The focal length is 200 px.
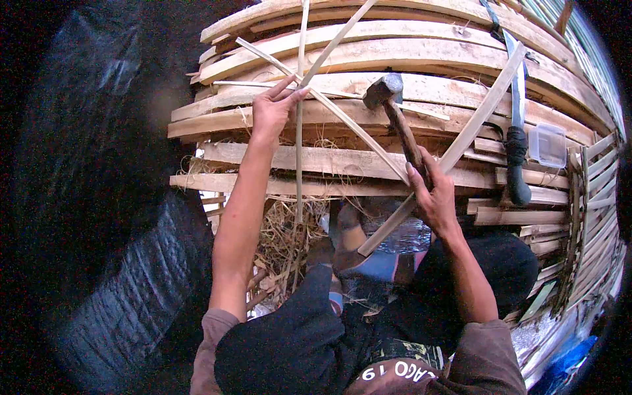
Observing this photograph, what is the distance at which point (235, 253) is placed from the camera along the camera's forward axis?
282 millimetres

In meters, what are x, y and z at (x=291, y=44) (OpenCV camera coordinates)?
(-0.069, -0.322, 0.344)

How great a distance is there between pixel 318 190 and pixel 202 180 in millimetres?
335

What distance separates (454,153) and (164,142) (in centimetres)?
80.4

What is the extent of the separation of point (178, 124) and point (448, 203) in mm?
704

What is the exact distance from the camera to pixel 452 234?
0.27 m

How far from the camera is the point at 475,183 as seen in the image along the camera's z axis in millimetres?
310

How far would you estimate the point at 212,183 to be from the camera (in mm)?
485

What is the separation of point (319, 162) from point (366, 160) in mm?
92

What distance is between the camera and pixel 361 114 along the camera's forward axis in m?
0.34

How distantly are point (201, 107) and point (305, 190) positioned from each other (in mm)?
374

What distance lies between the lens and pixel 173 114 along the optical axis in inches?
18.58

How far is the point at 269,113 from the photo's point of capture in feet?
0.98

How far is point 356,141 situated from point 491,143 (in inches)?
11.00

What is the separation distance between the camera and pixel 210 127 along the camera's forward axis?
0.44m

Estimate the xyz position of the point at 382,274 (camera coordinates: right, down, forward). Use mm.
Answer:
(145, 198, 452)

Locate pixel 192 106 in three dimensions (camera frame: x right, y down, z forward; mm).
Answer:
(-377, -253, 454)

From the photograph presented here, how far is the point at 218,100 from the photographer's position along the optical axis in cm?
42.4
